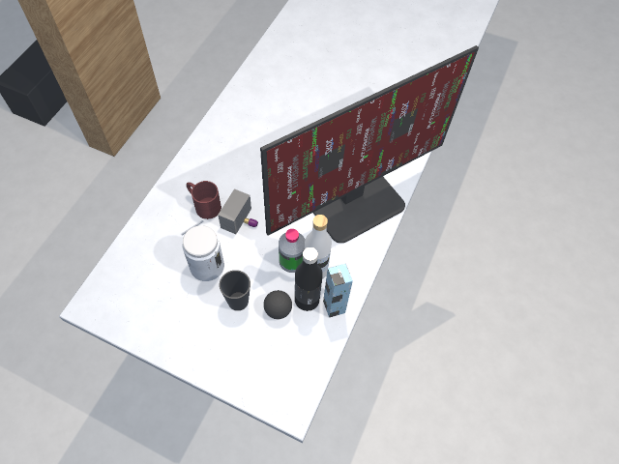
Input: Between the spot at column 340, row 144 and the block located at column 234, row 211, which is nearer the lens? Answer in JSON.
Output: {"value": "spot at column 340, row 144"}
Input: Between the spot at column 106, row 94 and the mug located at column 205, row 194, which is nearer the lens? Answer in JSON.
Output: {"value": "mug located at column 205, row 194"}
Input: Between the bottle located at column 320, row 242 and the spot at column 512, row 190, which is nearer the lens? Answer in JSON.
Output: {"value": "bottle located at column 320, row 242"}
